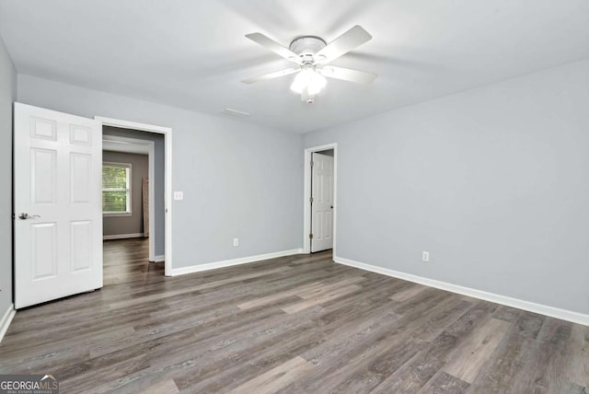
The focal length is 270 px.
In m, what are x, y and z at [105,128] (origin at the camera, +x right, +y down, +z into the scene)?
(-3.00, -1.09, 4.30)

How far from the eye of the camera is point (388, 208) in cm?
400

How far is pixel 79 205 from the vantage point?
10.1ft

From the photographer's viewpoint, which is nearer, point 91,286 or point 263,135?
point 91,286

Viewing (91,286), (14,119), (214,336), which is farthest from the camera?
(91,286)

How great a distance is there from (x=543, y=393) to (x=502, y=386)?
20 centimetres

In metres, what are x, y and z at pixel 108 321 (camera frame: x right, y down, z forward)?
(-1.68, 1.13, 2.45)

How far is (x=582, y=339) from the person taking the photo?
220cm

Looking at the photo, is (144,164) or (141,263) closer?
(141,263)

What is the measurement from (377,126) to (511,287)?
2.60 m

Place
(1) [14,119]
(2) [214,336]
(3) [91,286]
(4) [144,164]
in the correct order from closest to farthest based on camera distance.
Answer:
(2) [214,336], (1) [14,119], (3) [91,286], (4) [144,164]

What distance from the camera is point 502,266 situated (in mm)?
2930

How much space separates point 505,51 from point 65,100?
450 centimetres

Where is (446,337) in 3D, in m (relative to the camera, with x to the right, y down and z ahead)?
(1.25, 1.15, 2.23)

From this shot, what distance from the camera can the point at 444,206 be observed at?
340cm

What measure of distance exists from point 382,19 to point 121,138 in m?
4.48

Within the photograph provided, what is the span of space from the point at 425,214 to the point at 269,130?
2.95 meters

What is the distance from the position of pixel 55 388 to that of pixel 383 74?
11.6 feet

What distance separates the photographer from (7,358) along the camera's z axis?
6.13 ft

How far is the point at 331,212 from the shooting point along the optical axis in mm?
5852

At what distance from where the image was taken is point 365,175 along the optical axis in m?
4.32

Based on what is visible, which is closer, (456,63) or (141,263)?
(456,63)

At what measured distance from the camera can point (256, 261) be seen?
15.4 ft
